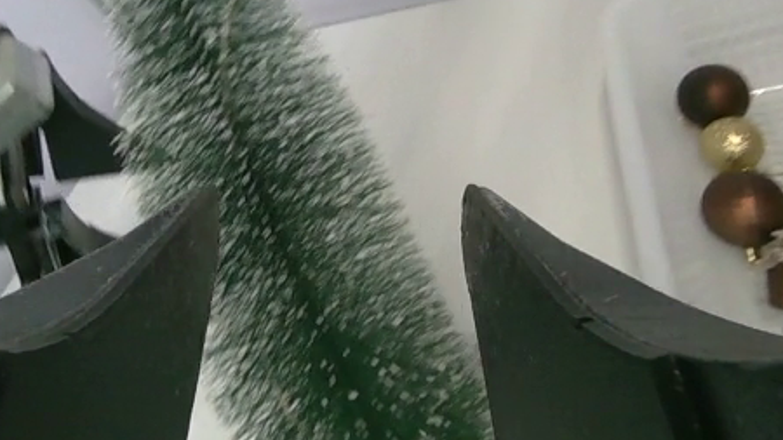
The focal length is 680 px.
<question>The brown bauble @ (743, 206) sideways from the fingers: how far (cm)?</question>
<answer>Right 23.5 centimetres</answer>
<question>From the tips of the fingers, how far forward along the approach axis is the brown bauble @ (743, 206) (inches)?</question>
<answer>About 5.1 inches</answer>
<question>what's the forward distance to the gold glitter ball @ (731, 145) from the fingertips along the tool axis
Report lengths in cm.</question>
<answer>About 18.3 centimetres</answer>
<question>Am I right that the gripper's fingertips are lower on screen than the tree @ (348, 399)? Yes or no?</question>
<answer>No</answer>
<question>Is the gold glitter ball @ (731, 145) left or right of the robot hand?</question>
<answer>Right</answer>
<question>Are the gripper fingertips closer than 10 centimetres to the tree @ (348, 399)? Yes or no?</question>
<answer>No</answer>
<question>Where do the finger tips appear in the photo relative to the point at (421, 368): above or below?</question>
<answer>Above</answer>
